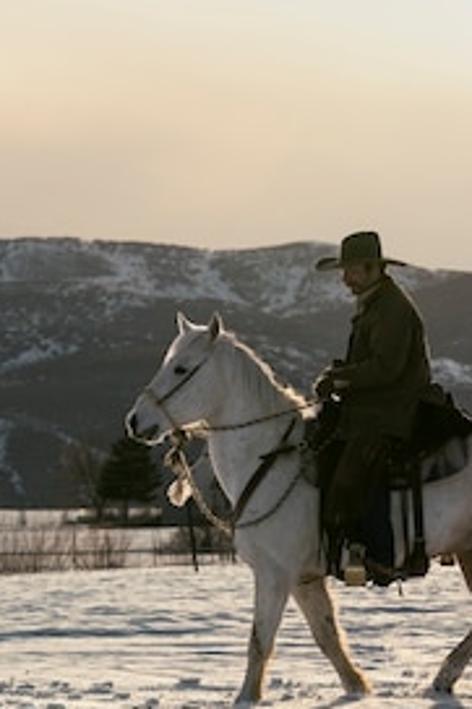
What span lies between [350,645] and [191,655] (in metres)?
1.46

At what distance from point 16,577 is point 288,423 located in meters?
15.8

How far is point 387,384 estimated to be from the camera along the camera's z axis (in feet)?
41.4

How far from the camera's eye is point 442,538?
41.6ft

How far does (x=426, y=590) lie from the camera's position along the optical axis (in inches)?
985

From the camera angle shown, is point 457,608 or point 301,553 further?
point 457,608

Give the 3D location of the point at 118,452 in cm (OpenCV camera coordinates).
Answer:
(-295, 246, 6309)

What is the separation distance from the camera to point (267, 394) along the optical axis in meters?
13.0

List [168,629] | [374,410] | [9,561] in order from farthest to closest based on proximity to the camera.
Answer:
[9,561] → [168,629] → [374,410]

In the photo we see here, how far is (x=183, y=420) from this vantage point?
13012 millimetres

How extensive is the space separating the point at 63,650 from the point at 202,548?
21.7m

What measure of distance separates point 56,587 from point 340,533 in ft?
44.3

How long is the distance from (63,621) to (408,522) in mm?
7887

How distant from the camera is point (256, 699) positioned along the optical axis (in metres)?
12.6

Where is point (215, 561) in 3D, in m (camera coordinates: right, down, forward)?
(-0.29, 2.84, 34.42)

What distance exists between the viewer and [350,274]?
12.9 metres

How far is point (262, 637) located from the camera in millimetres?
12488

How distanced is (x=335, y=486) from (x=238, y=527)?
551 millimetres

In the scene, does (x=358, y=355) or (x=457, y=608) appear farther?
(x=457, y=608)

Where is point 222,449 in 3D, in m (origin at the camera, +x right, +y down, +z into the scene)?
(-0.07, 0.49, 12.93)

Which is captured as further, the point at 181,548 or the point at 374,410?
the point at 181,548

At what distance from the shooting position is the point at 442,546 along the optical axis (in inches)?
502

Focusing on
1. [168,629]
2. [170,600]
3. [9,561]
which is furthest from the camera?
[9,561]
